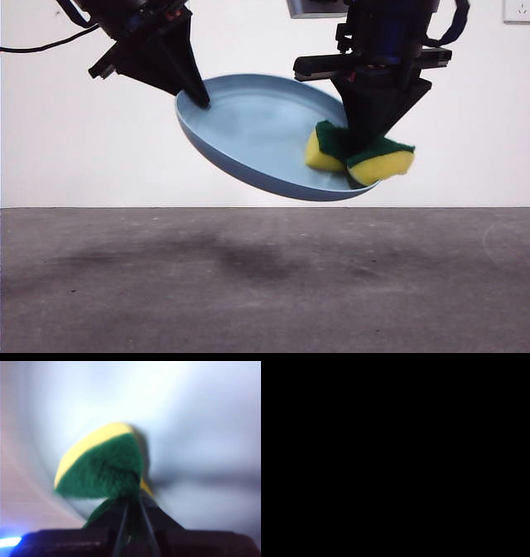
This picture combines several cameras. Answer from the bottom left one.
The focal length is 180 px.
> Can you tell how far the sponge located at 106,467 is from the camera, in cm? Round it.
15 cm
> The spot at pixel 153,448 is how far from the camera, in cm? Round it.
19 cm
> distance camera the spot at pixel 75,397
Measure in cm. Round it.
18 cm
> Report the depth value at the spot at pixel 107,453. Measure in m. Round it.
0.16 m
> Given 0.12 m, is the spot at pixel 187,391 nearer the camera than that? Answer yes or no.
no
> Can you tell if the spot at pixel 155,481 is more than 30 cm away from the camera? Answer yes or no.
no
